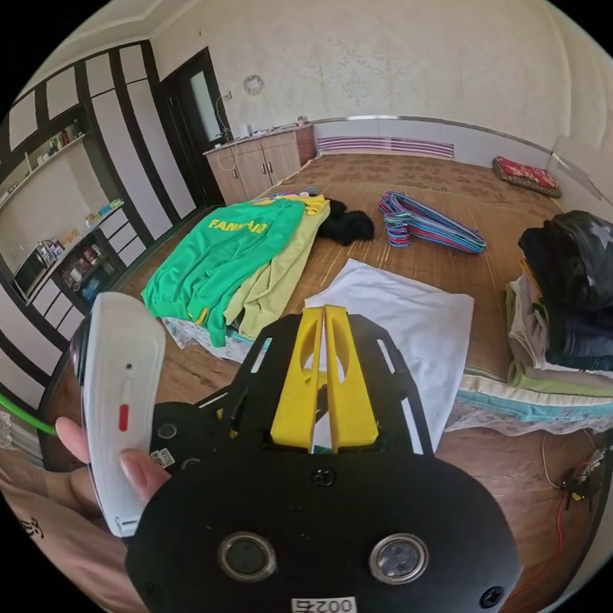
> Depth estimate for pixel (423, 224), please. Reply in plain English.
It's about 65.8 centimetres away.
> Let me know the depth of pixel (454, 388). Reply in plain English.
It's roughly 36.6 centimetres from the lens.
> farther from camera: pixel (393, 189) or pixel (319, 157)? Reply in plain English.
Pixel (319, 157) sits farther back.
